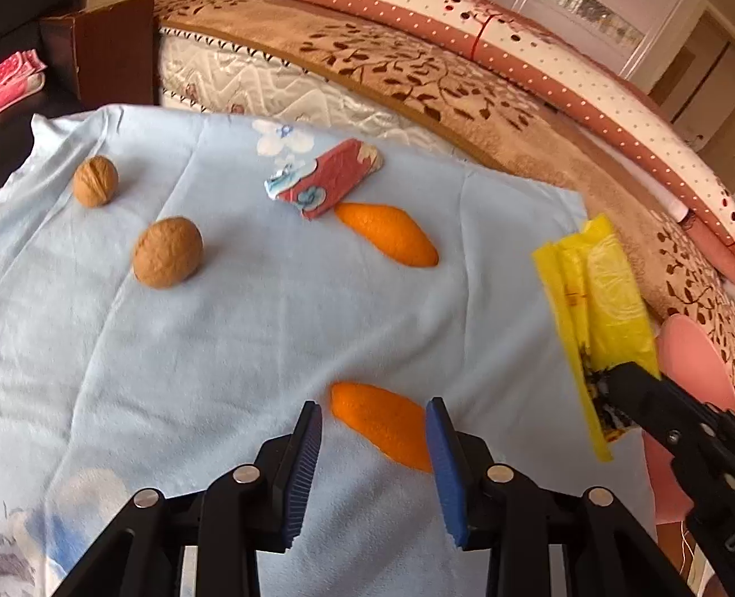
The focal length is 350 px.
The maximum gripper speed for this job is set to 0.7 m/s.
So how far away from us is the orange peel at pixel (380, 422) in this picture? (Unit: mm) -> about 141 mm
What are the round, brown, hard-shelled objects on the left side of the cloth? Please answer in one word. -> Walnuts
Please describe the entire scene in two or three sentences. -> A black gripper is positioned over a light blue cloth with a floral pattern, on which lie two walnuts, two orange pieces resembling peel, and a crumpled red and light blue item. On the right, a yellow packet is held by another black mechanical part, with a pink rounded object behind it. Patterned fabrics in brown, cream and red are visible in the background.
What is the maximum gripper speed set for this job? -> The maximum gripper speed is set to 0.7 m/s.
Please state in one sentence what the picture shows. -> The picture shows a black gripper above a light blue cloth bearing walnuts, orange pieces and a crumpled wrapper-like item, with a yellow packet held at the right.
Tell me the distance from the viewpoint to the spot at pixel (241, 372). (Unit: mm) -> about 149 mm
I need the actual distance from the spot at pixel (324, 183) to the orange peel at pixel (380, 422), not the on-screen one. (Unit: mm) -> about 144 mm
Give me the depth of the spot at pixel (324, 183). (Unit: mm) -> about 205 mm
